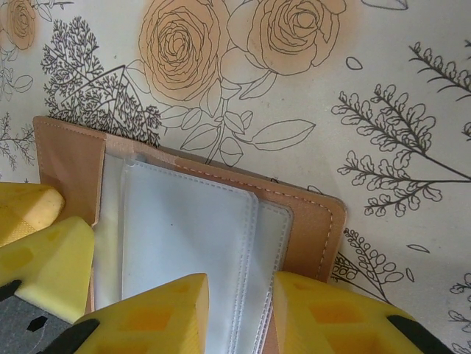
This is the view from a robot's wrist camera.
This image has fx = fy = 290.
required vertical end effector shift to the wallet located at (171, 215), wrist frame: Up by 1.1 centimeters
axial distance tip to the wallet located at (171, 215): 2.5 centimeters
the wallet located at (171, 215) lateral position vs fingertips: Left by 2.7 centimeters
